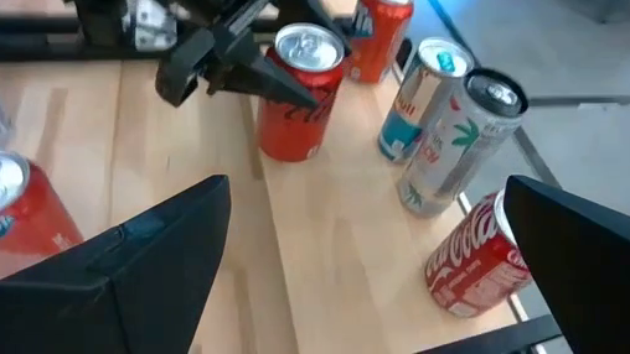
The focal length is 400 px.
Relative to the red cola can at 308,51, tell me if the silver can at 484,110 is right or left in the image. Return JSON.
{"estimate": "right"}

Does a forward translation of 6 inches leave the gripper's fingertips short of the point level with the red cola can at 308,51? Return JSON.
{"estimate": true}

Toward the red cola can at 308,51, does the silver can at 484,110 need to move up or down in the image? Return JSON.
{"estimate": "up"}

